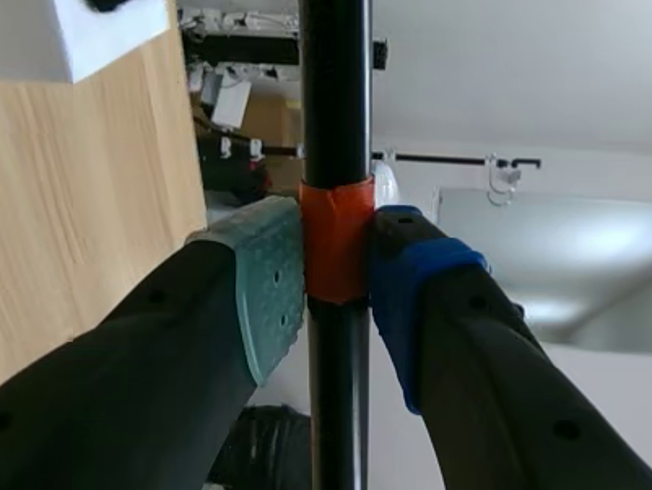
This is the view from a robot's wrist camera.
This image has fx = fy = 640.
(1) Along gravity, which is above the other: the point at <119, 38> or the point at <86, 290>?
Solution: It's the point at <119, 38>.
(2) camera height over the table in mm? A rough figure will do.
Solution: It's 283 millimeters up.
